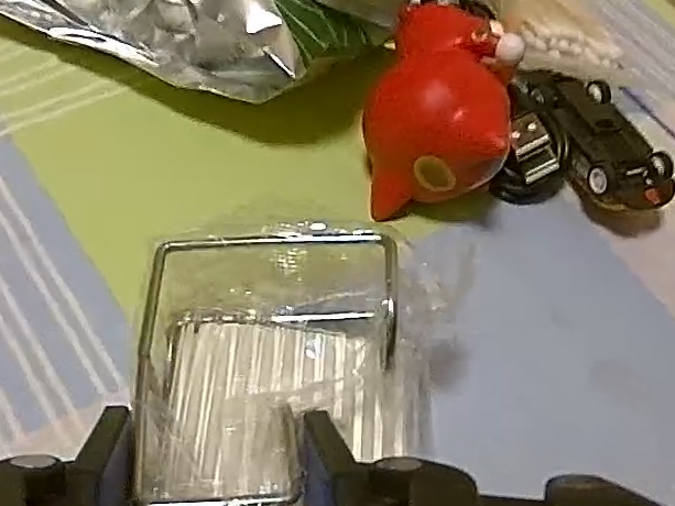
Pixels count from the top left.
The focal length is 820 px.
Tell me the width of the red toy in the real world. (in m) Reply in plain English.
I'd put it at 0.04 meters.
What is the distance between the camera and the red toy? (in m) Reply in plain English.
Approximately 0.22 meters.
